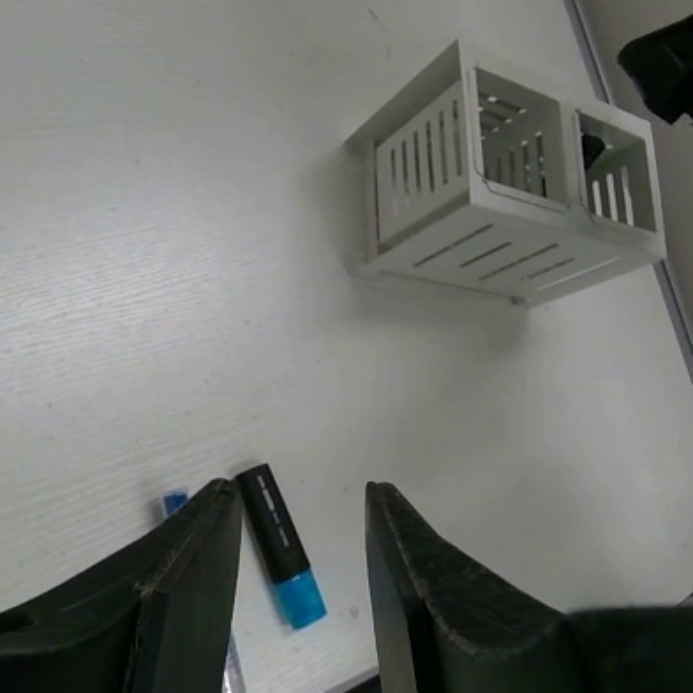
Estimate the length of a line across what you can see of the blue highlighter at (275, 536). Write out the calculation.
Physical size ≈ 10.4 cm
Endpoints: (250, 469), (309, 624)
Size in pixels = √((309 - 250)² + (624 - 469)²) = 166 px
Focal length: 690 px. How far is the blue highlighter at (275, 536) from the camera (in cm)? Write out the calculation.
Distance from the camera = focal length × physical size / size in pixels = 690 × 10.4 / 166 = 43.2 cm
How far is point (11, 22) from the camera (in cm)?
40.2
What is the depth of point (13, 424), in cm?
37.3
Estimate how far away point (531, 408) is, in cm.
58.0
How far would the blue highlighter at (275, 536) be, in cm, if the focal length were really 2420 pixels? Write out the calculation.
Distance from the camera = focal length × physical size / size in pixels = 2420 × 10.4 / 166 = 151.6 cm
